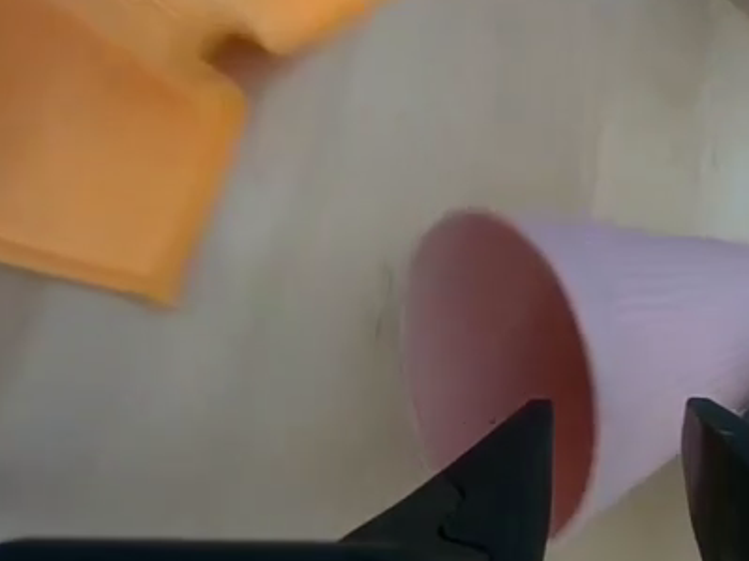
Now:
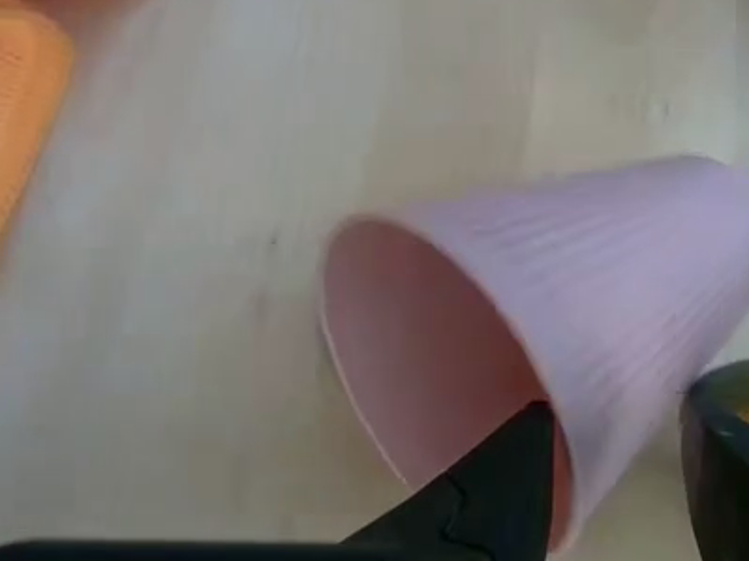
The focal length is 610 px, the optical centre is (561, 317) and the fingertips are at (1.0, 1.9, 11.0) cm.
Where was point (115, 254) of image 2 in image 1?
[269, 275]
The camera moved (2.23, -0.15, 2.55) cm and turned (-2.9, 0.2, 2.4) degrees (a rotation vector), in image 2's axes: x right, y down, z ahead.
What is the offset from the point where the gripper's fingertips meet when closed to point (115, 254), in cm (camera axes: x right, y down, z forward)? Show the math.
Match in image 1: (269, 275)
Lens distortion: small
Without the rotation = (269, 275) rotated by (2.9, -0.2, -2.4) degrees = (263, 256)
Disparity in x = 263 - 115 = 148 px
Pixels from centre = 263 - 561 = -298 px
Depth = (focal length · move right - pixels from centre · move ahead) / disparity = (610 · 2.23 - (-298) · 2.55) / 148 = (1360.3 - (-759.9)) / 148 = 2120.2 / 148 = 14.3 cm
Right of the camera = (x - centre x) · depth / focal length = (115 - 561) · 14.3 / 610 = -10.5 cm
Down from the camera = (y - centre y) · depth / focal length = (254 - 317) · 14.3 / 610 = -1.5 cm
From the fingertips = (right, down, depth) - fingertips = (-10.5, -1.5, 14.3) - (1.0, 1.9, 11.0) = (-11.5, -3.4, 3.3) cm
Between the fingers? no
